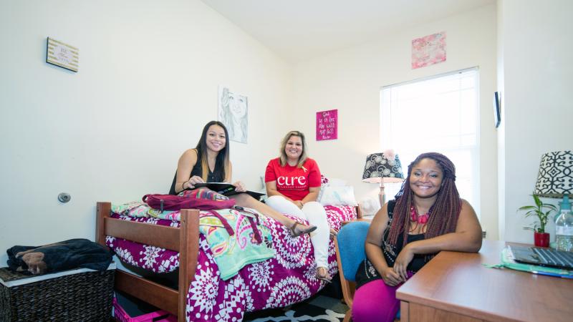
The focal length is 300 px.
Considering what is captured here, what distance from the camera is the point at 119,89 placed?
2.14 meters

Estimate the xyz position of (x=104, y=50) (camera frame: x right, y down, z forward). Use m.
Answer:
(-1.23, -0.75, 2.06)

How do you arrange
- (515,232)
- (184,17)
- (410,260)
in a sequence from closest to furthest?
1. (410,260)
2. (515,232)
3. (184,17)

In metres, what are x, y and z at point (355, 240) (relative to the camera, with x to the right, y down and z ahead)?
(0.30, 0.35, 1.33)

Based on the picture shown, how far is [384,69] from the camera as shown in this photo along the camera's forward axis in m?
3.43

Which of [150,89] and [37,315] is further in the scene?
[150,89]

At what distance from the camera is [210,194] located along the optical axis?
5.75 feet

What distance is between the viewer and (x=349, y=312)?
1.21m

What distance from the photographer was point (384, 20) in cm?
312

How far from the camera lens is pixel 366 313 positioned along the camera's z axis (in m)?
1.04

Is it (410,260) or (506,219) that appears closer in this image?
(410,260)

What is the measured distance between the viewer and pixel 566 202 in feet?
4.47

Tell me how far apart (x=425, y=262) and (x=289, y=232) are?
84cm

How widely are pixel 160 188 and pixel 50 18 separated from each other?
50.1 inches

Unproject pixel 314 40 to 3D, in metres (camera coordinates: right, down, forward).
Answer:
(0.32, -1.40, 3.54)

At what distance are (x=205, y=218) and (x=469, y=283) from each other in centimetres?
110

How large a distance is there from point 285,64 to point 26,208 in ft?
10.3

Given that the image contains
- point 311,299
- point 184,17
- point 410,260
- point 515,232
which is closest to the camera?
point 410,260

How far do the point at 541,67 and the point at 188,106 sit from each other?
247 cm

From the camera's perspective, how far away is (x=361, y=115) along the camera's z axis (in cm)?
355

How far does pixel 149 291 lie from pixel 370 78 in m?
3.05

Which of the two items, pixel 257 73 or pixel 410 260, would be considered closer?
pixel 410 260

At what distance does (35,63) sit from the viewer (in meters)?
1.73
